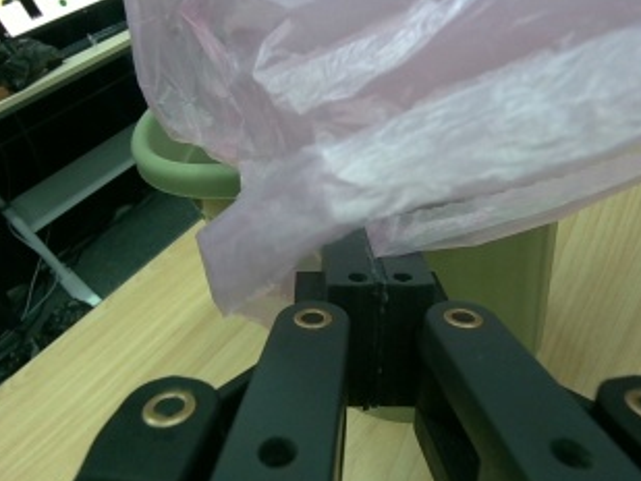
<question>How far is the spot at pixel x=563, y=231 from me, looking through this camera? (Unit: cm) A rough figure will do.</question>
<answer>The camera is 35 cm from the spot at pixel x=563, y=231.</answer>
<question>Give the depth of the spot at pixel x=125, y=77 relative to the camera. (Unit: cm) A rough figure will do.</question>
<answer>195 cm.</answer>
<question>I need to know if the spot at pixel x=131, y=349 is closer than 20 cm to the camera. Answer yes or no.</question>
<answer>No</answer>
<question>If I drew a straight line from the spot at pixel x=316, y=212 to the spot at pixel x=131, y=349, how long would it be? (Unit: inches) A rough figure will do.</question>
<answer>~14 in</answer>
